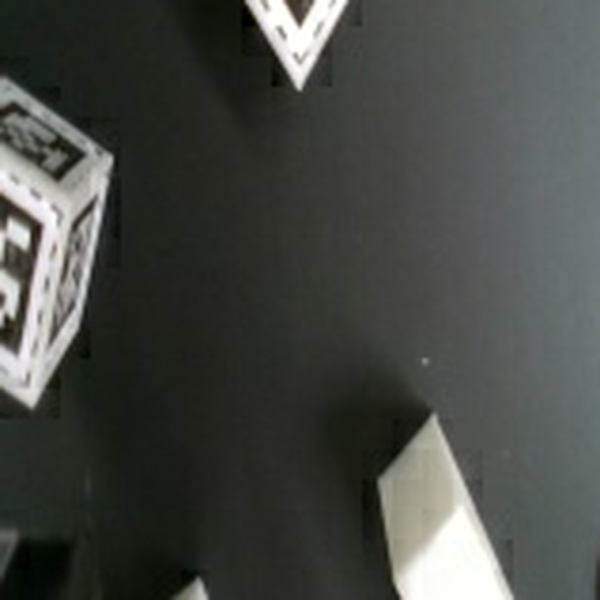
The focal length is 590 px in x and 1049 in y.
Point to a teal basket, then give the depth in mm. No teal basket in view.
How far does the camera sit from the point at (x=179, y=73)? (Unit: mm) 159 millimetres.
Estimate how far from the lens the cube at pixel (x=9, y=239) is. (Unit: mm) 135 millimetres.
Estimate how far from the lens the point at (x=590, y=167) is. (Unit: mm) 164 millimetres.
